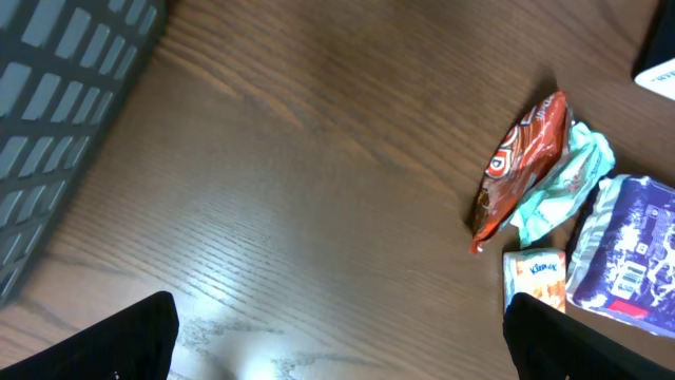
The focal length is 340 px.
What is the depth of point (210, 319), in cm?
31.7
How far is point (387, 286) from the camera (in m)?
0.335
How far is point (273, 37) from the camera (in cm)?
30.1
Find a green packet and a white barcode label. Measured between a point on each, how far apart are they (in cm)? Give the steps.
Green packet: at (552, 202), depth ≈ 30.2 cm
White barcode label: at (631, 274), depth ≈ 30.2 cm
Offset in the image plane ≈ 9.6 cm
Depth offset = 30.2 - 30.2 = 0.0 cm
Straight-line distance = √(offset in the image plane² + depth offset²) = √(9.6² + 0.0²) = 9.6 cm
